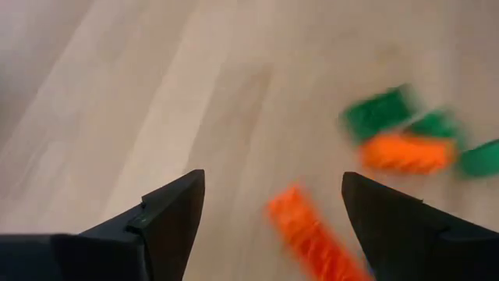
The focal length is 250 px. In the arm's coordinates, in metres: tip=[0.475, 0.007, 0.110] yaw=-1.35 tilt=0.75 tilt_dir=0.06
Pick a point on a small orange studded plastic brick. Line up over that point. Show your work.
Small orange studded plastic brick: at (313, 233)
Spot straight below the gripper: (245, 214)
Gap right in the picture ≈ 0.049 m
Gap up in the picture ≈ -0.016 m
Picture right, in the arm's axes = (cos(yaw), sin(yaw)) = (cos(-1.35), sin(-1.35)) = (0.219, -0.976)
Picture up, in the arm's axes = (-sin(yaw), cos(yaw)) = (0.976, 0.219)
Move = gap right × picture right + gap up × picture up = 0.049 × (0.219, -0.976) + (-0.016) × (0.976, 0.219) = (-0.005, -0.051) m
Target = tip + move = (0.475, 0.007) + (-0.005, -0.051) = (0.470, -0.044) m
Length of the move = √((-0.005)² + (-0.051)²) = 0.051 m
Already lined up (within 0.02 m)? 0.051 ≥ 0.02, so no
